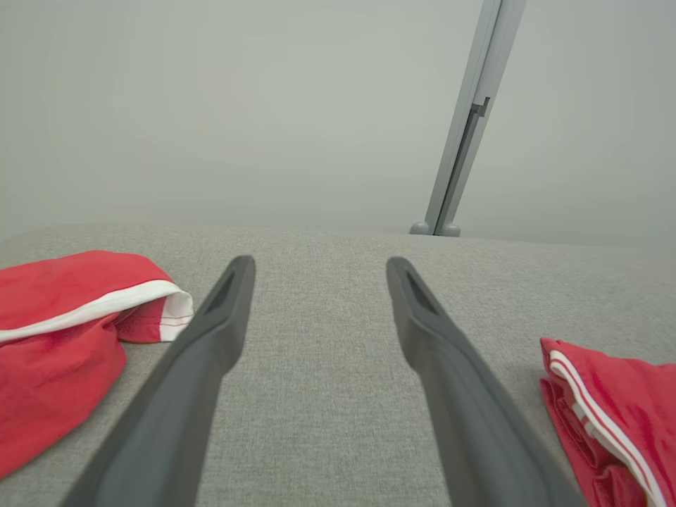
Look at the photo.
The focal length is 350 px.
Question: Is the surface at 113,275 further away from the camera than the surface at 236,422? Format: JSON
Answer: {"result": true}

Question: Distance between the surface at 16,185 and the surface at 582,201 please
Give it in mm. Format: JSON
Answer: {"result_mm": 1177}

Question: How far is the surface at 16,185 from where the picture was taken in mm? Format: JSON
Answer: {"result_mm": 655}

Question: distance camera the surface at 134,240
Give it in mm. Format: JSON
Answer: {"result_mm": 378}

